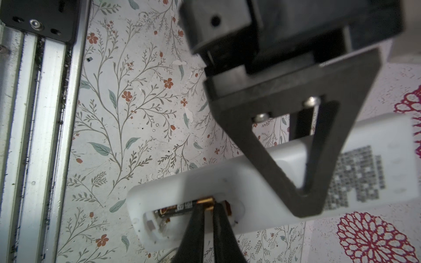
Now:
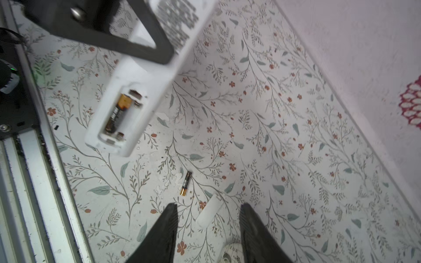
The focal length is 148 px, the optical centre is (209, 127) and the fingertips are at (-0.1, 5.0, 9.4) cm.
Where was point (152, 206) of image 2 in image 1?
[138, 188]
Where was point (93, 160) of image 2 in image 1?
[108, 117]
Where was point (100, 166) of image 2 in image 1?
[112, 126]
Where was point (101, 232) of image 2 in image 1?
[81, 187]
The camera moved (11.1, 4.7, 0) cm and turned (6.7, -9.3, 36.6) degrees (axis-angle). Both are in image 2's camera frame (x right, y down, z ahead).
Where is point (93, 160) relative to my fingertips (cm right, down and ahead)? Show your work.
Same point in image 1: (108, 117)
Lens distortion: small
With the camera's turn undone = (108, 117) rotated by (-6.7, 9.3, -36.6) degrees = (155, 184)
Disparity in x = 155 - 93 = 62 px
Pixels from centre = 155 - 209 = -54 px
Depth = (focal length · move right - pixels from centre · move ahead) / disparity = (148 · 11.1 - (-54) · 0) / 62 = (1642.8 - 0) / 62 = 1642.8 / 62 = 26.5 cm
Right of the camera ≈ -20.8 cm
Down from the camera ≈ 5.6 cm
Offset = (right, down, depth) - fingertips = (-20.8, 5.6, 26.5) - (-0.1, 5.0, 9.4) = (-20.7, 0.6, 17.1) cm
Between the fingers? no
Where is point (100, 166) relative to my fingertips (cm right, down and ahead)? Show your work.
Same point in image 1: (112, 126)
Lens distortion: small
With the camera's turn undone = (112, 126) rotated by (-6.7, 9.3, -36.6) degrees = (162, 190)
Disparity in x = 162 - 100 = 62 px
Pixels from centre = 162 - 209 = -47 px
Depth = (focal length · move right - pixels from centre · move ahead) / disparity = (148 · 11.1 - (-47) · 0) / 62 = (1642.8 - 0) / 62 = 1642.8 / 62 = 26.5 cm
Right of the camera ≈ -19.6 cm
Down from the camera ≈ 6.5 cm
Offset = (right, down, depth) - fingertips = (-19.6, 6.5, 26.5) - (-0.1, 5.0, 9.4) = (-19.5, 1.5, 17.1) cm
Between the fingers? no
